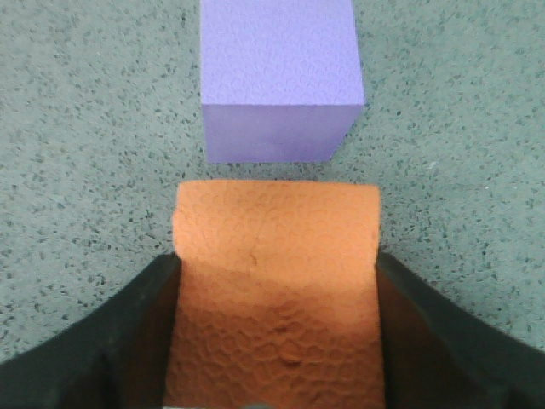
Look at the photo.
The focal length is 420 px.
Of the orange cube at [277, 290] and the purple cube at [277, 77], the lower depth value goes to the orange cube.
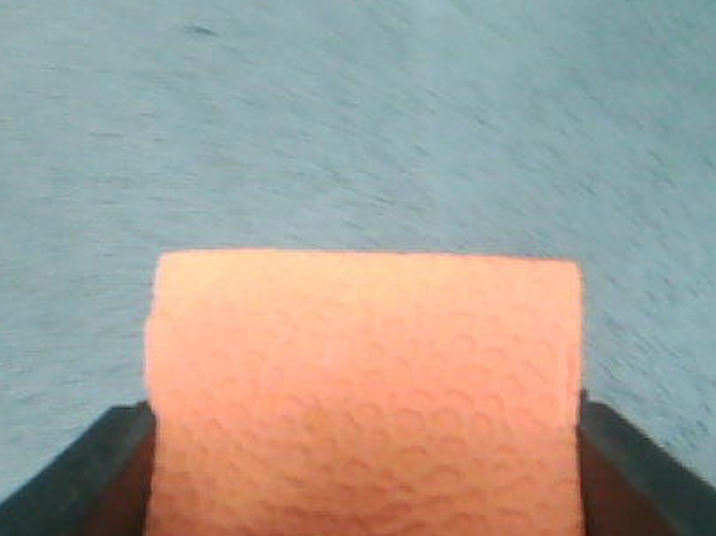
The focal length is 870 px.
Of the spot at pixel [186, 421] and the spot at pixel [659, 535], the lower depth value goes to the spot at pixel [659, 535].
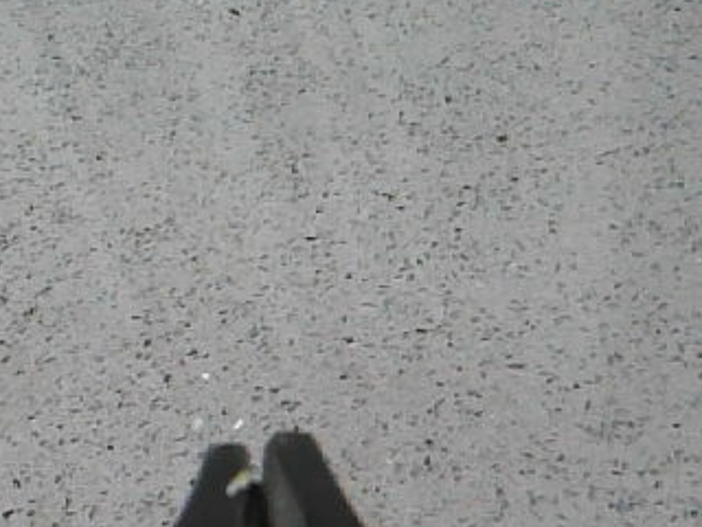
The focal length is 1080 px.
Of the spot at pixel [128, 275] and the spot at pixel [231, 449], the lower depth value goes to the spot at pixel [231, 449].
